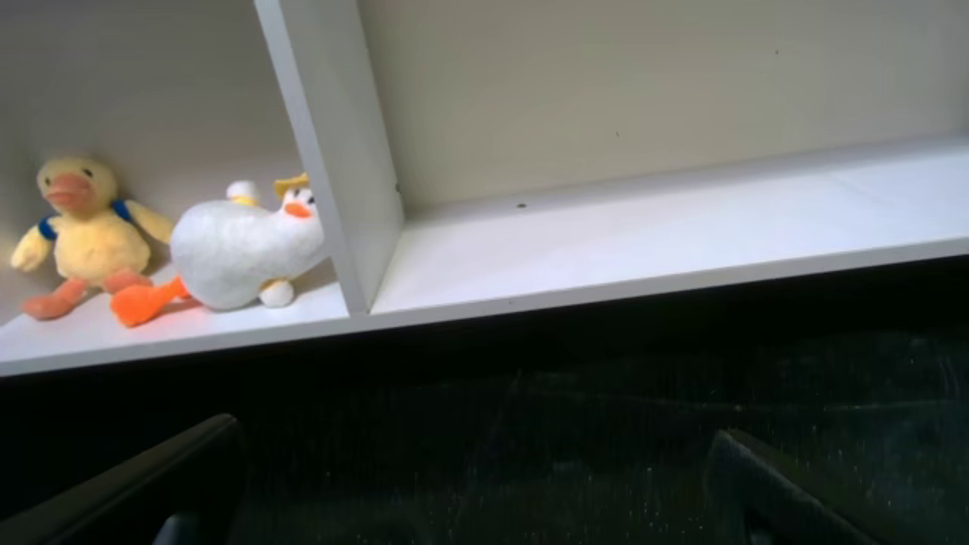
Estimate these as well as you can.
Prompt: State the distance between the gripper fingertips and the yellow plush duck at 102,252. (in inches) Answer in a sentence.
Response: I'd put it at 17.1 inches.

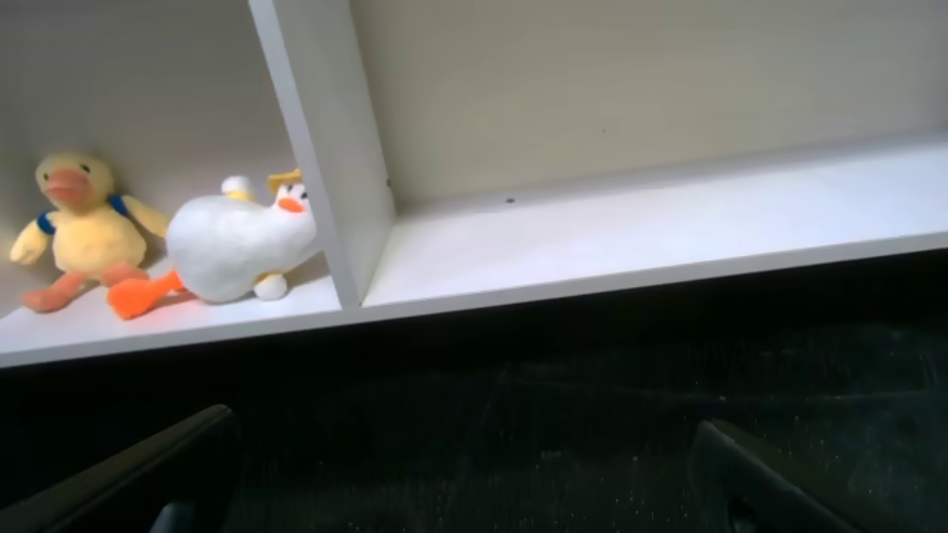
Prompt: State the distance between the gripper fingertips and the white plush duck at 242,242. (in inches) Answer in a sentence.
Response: I'd put it at 11.0 inches.

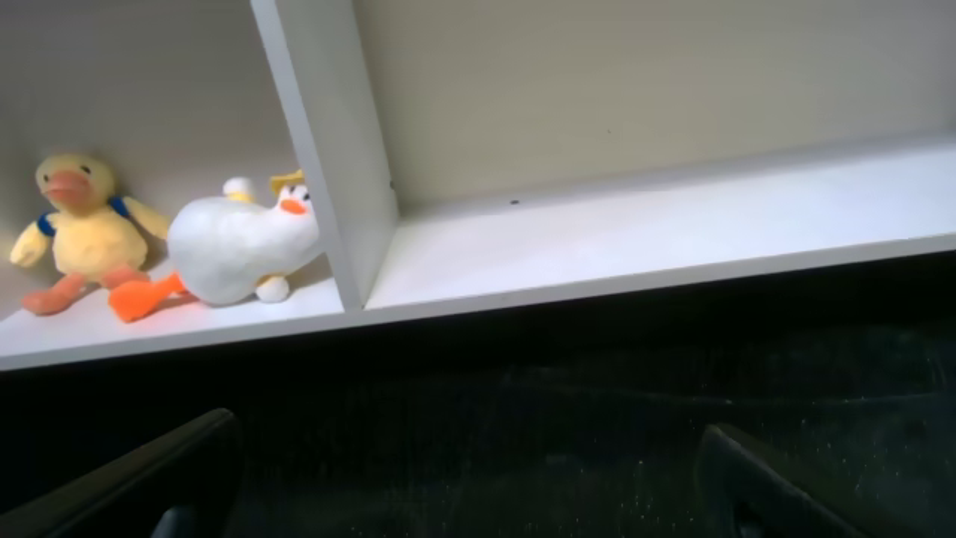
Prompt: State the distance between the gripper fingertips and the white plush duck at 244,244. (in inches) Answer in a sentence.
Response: I'd put it at 11.0 inches.

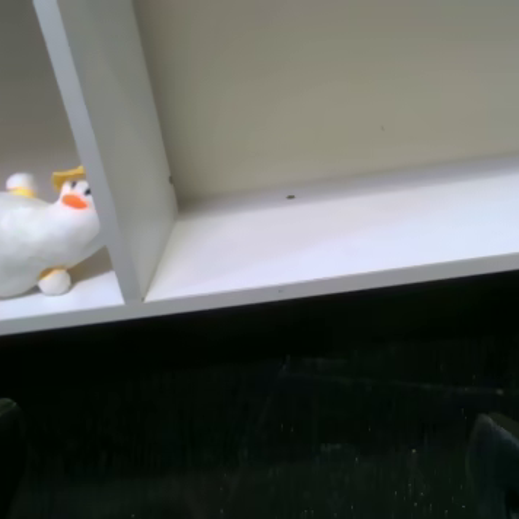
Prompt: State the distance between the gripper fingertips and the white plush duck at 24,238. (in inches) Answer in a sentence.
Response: I'd put it at 11.1 inches.

